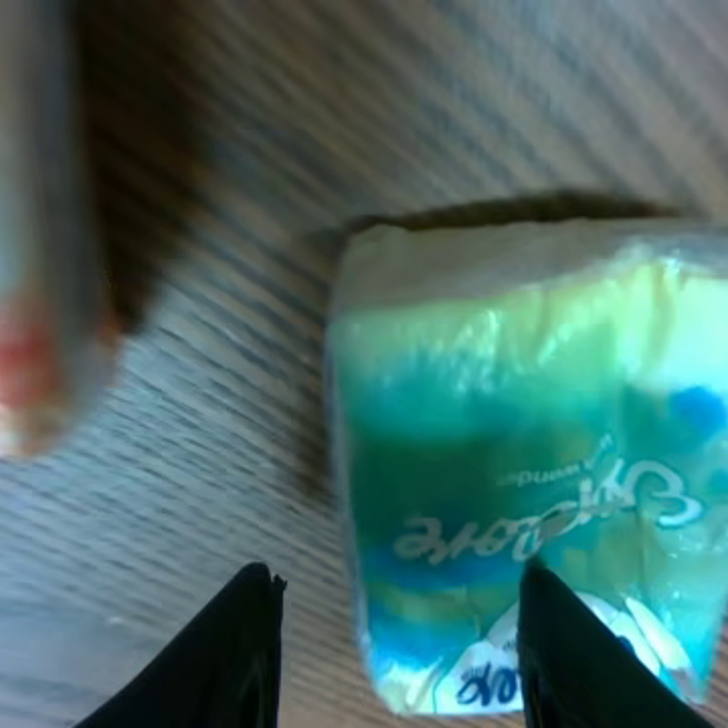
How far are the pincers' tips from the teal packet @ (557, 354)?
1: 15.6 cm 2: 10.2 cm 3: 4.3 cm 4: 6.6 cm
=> 3
